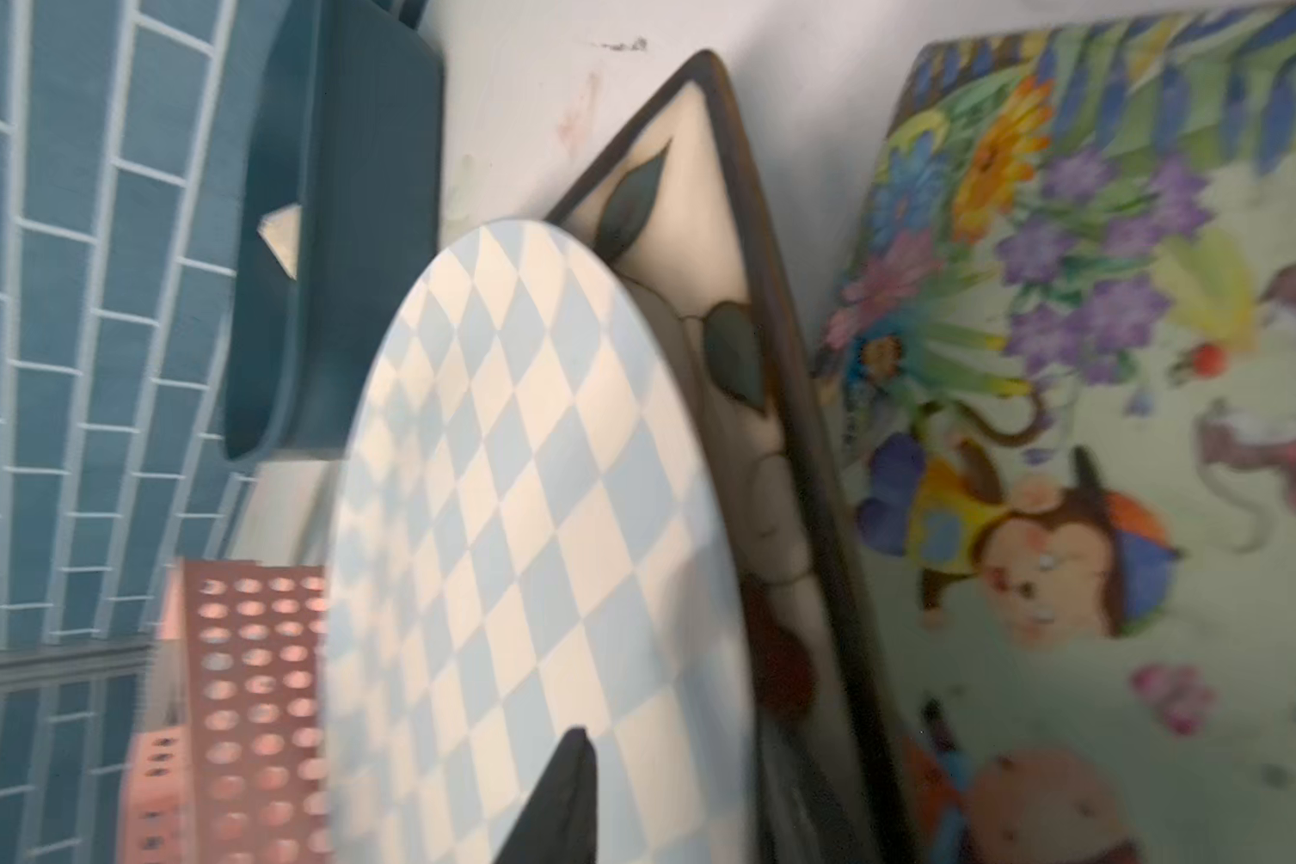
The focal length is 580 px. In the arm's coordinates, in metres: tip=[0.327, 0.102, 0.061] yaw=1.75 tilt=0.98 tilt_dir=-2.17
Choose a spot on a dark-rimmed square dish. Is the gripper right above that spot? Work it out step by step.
Dark-rimmed square dish: at (730, 178)
Spot straight below the gripper: (829, 690)
Error right in the picture ~ 0.003 m
Error up in the picture ~ 0.100 m
Picture right, in the arm's axes = (cos(yaw), sin(yaw)) = (cos(1.75), sin(1.75)) = (-0.178, 0.984)
Picture up, in the arm's axes = (-sin(yaw), cos(yaw)) = (-0.984, -0.178)
Move = error right * picture right + error up * picture up = 0.003 * (-0.178, 0.984) + 0.100 * (-0.984, -0.178) = (-0.099, -0.015) m
Target = tip + move = (0.327, 0.102) + (-0.099, -0.015) = (0.228, 0.087) m
Length of the move = sqrt((-0.099)**2 + (-0.015)**2) = 0.100 m
Lined up (within 0.02 m)? 0.100 >= 0.02, so no
